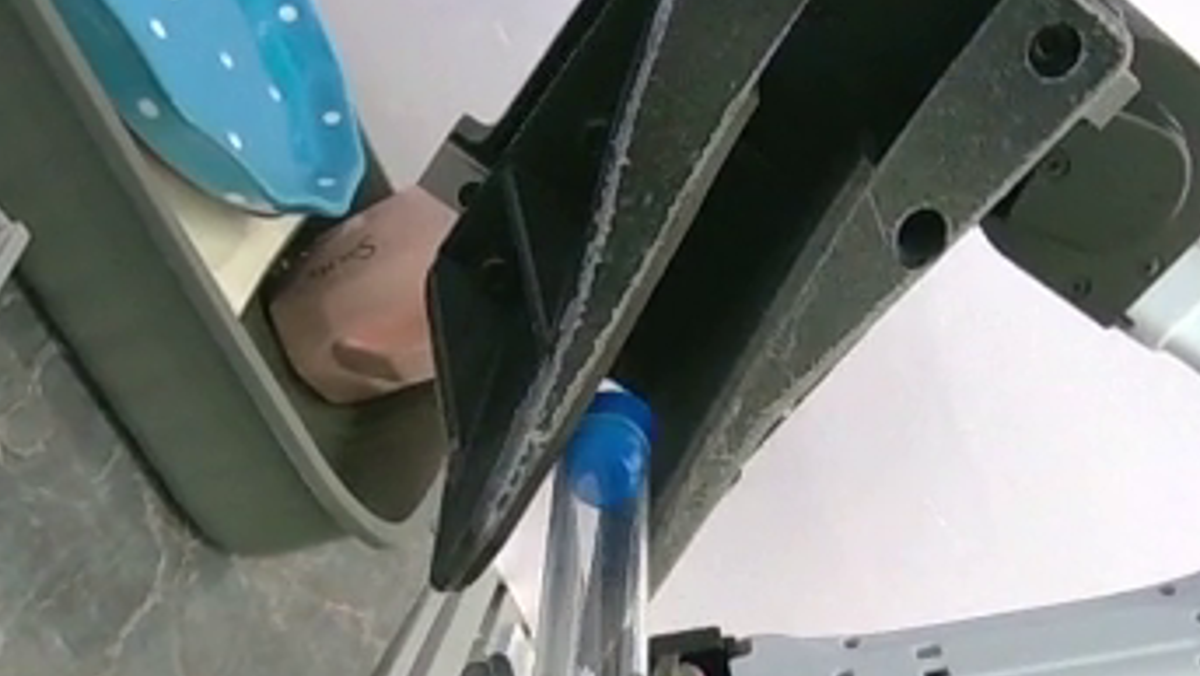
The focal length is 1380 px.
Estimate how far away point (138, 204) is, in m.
0.40
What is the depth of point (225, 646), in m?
0.47
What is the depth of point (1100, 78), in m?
0.20
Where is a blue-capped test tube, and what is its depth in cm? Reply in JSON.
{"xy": [589, 649], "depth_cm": 14.6}
